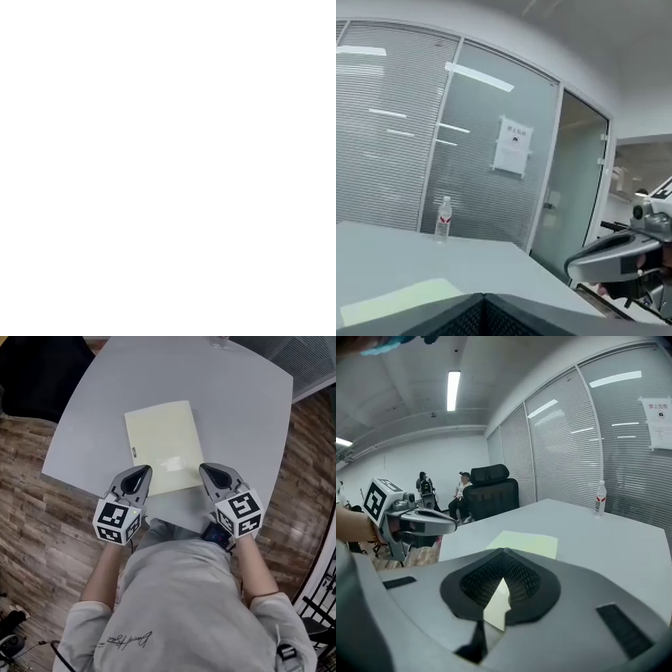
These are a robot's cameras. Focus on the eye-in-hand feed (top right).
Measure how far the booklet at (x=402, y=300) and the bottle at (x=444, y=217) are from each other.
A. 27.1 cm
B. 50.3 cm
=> B.
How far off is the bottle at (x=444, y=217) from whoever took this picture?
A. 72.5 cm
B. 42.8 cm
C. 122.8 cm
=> A.
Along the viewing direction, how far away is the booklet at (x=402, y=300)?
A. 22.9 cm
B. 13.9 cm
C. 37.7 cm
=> A.
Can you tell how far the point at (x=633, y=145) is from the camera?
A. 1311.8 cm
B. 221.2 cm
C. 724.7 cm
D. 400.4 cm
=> B.
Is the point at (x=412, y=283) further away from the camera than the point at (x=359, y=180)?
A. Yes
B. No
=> B.
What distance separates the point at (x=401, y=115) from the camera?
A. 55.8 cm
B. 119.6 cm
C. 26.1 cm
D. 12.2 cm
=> B.
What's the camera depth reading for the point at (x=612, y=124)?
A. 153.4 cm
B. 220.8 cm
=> B.
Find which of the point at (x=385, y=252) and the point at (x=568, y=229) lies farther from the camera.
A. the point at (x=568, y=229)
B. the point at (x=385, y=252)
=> A.
